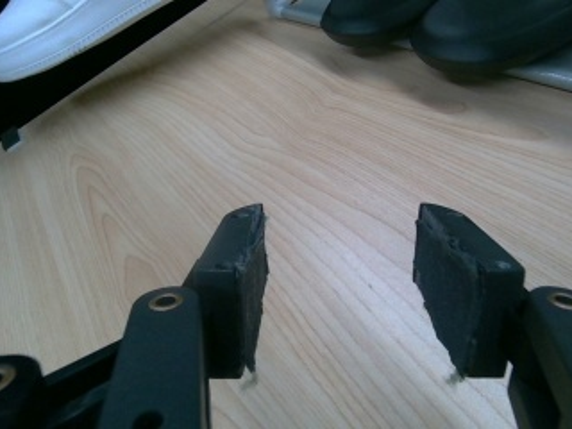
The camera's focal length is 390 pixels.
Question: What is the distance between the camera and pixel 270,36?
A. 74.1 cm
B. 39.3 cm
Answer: B

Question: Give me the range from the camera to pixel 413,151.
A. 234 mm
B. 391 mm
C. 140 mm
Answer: A

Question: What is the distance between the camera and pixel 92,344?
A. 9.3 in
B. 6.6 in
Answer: A

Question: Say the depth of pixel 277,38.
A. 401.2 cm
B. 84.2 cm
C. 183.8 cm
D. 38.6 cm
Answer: D

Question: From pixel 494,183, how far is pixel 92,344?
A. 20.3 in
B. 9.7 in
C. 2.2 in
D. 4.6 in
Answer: B

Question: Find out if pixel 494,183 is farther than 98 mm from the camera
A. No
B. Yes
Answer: B

